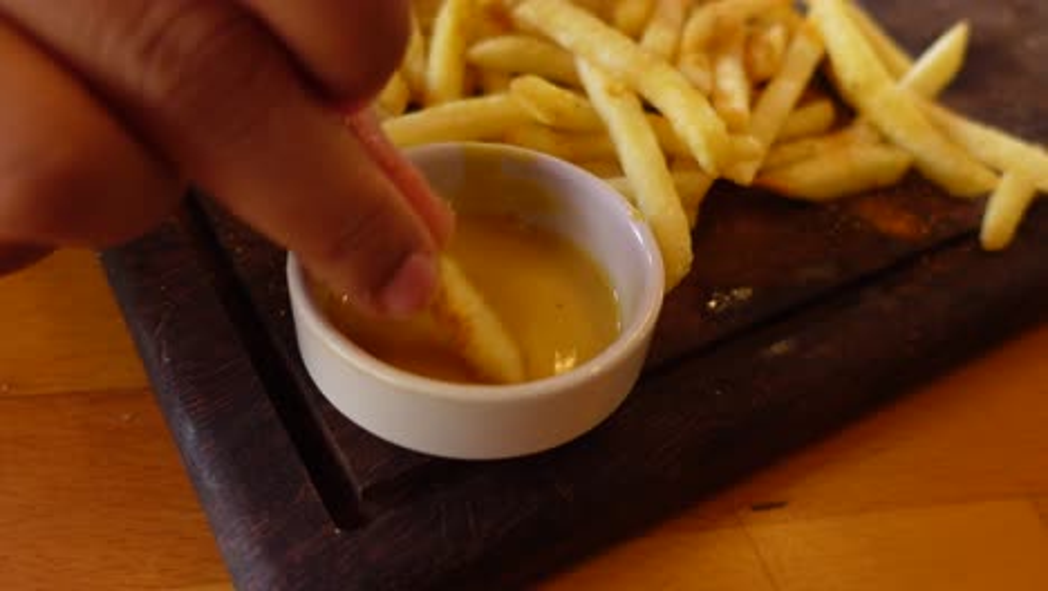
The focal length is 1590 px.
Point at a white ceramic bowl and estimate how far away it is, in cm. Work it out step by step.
Location: (502, 404)
Edge pixels: (363, 426), (637, 216)
Span in pixels = √((637 - 363)² + (426 - 216)²) = 345 px
Real span ≈ 5.9 cm
Distance = focal length × real span / span in pixels = 1590 × 5.9 / 345 = 27.2 cm
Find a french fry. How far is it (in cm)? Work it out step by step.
Location: (643, 169)
Edge pixels: (585, 61), (686, 274)
Span in pixels = √((686 - 585)² + (274 - 61)²) = 236 px
Real span ≈ 4.6 cm
Distance = focal length × real span / span in pixels = 1590 × 4.6 / 236 = 31.0 cm
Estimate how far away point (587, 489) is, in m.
0.282
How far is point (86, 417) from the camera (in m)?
0.296
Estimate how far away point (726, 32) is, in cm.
34.8
